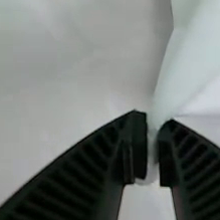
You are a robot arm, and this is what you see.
The distance between the lens and the spot at pixel (5, 197) is nine inches.
The distance between the lens and the spot at pixel (37, 208) is four inches.
The distance from the camera to the spot at pixel (12, 123) is eight inches.
Between the spot at pixel (64, 14) and the spot at pixel (59, 186), the lens is nearest to the spot at pixel (59, 186).
The spot at pixel (109, 78) has a depth from the camera of seven inches.
